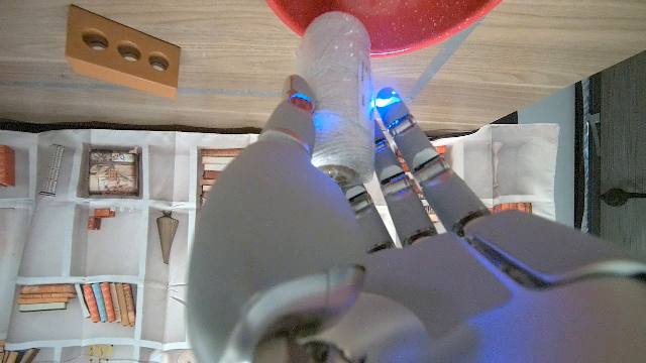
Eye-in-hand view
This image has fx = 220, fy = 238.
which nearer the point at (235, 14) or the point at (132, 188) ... the point at (235, 14)
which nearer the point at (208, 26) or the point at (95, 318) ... the point at (208, 26)
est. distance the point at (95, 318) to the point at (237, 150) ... 0.585m
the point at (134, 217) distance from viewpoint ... 0.643m
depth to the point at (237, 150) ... 0.616m
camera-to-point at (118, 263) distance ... 0.636m
